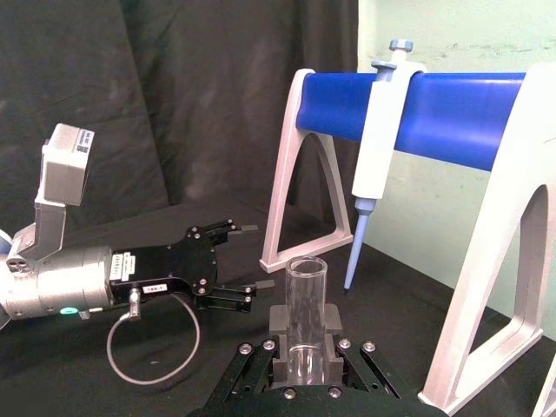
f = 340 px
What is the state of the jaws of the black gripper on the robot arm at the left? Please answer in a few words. Open, with the jaws apart.
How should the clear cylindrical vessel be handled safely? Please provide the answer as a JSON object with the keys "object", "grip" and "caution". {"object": "clear cylindrical vessel", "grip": "hold it by its sides with gentle, even pressure", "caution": "avoid squeezing or knocking it, as it may be fragile"}
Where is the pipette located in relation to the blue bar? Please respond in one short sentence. The pipette hangs on the front of the blue bar.
Distance from camera to the test tube seen at <305, 292>: does it exceed 6.4 centimetres? Yes or no? yes
